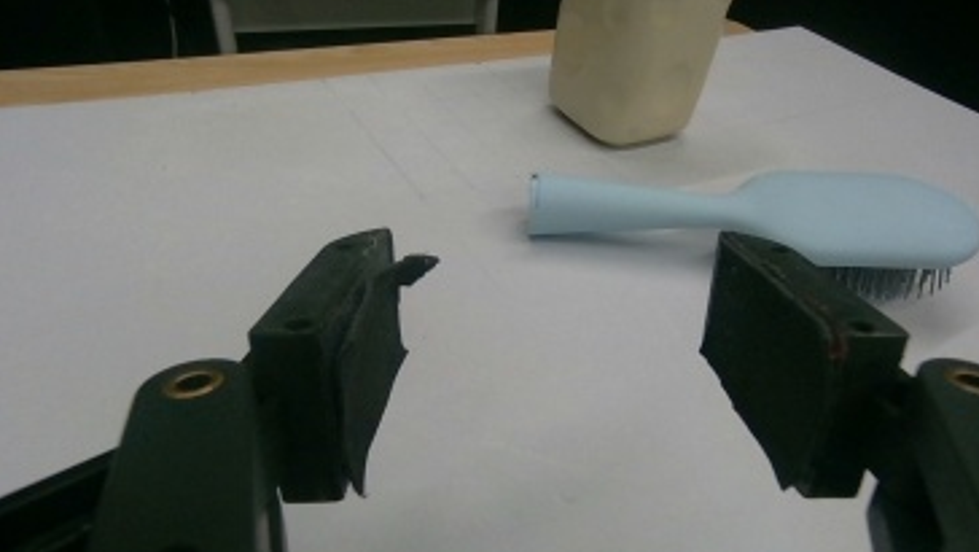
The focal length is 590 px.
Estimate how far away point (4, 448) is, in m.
0.179
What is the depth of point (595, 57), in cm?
34.4
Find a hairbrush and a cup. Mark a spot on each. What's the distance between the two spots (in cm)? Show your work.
Hairbrush: at (762, 219), depth ≈ 27.5 cm
Cup: at (636, 57), depth ≈ 32.9 cm
Offset in the image plane ≈ 11.2 cm
Depth offset = 32.9 − 27.5 = 5.4 cm
Straight-line distance = √(offset in the image plane² + depth offset²) = √(11.2² + 5.4²) = 12.4 cm
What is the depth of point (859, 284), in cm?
29.5
